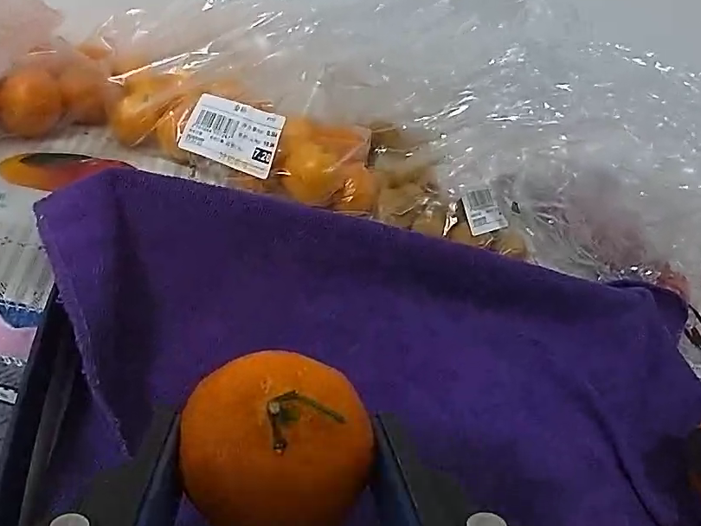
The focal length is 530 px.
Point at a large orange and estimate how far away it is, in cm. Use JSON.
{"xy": [277, 445], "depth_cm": 9.7}
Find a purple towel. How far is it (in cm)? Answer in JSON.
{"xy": [551, 390], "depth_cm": 23.8}
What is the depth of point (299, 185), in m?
0.289
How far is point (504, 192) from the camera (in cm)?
30.6
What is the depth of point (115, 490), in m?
0.086
